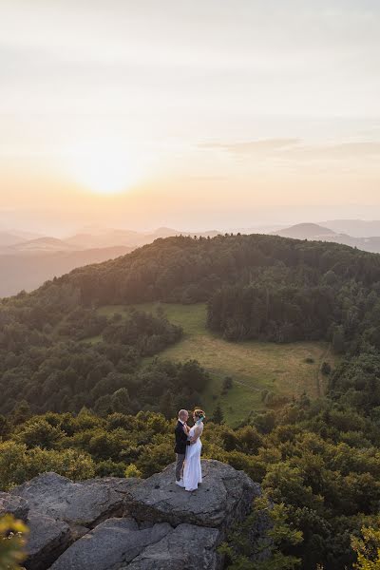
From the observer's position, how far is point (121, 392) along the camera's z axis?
76.8 metres

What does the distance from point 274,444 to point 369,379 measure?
3080 centimetres

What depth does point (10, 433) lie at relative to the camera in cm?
4688

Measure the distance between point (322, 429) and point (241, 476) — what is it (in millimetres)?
31783

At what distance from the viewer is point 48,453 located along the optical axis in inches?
1227

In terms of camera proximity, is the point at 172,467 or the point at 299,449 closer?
the point at 172,467

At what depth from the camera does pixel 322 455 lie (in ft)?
120

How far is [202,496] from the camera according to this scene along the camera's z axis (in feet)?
64.4

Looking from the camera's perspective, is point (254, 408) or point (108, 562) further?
point (254, 408)

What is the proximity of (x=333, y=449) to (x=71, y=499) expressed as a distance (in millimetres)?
24051

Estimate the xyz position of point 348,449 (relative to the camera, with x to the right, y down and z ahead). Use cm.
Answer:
(1364, 1421, 3712)

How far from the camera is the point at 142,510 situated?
1973cm

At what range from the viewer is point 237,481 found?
21141 mm

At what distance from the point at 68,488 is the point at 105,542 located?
6416 millimetres

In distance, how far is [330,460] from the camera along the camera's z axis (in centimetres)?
3584

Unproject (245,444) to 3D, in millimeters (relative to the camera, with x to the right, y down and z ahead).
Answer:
(5614, 16073, 43500)

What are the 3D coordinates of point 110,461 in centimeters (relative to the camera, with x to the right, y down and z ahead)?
(-610, 1354, 3309)

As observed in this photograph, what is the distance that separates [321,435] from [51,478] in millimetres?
34133

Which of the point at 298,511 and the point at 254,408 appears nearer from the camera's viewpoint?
the point at 298,511

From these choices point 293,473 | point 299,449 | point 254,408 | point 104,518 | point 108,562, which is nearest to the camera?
point 108,562

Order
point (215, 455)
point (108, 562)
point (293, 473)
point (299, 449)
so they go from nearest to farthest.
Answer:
1. point (108, 562)
2. point (293, 473)
3. point (215, 455)
4. point (299, 449)

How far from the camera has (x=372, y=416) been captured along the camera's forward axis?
6006 cm

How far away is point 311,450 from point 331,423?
1777 cm
